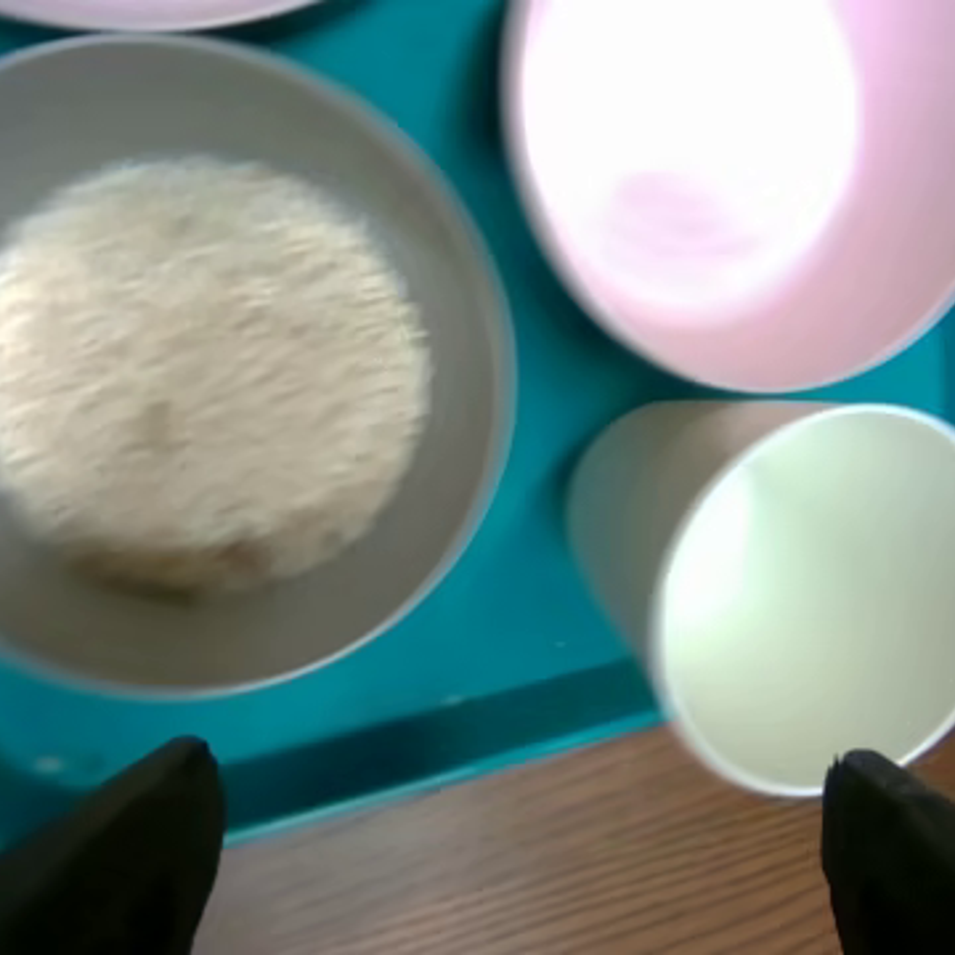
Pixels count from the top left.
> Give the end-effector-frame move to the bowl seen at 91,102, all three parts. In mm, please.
78 millimetres to the left / 66 millimetres up / 98 millimetres forward.
